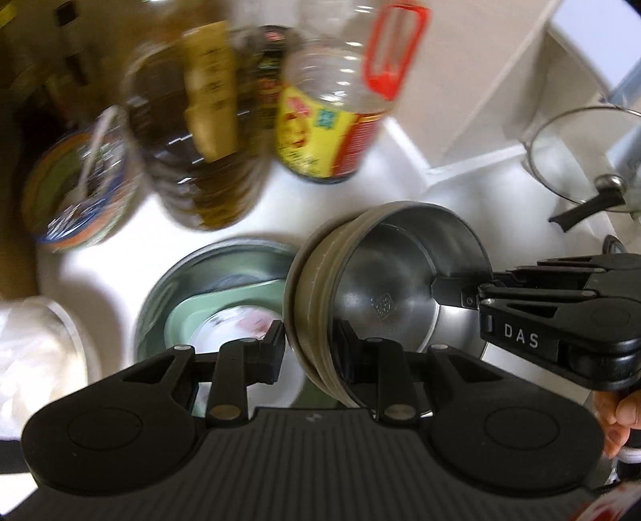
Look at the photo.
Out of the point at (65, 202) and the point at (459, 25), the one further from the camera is the point at (65, 202).
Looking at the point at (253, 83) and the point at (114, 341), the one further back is the point at (114, 341).
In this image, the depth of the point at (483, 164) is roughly 34 centimetres.
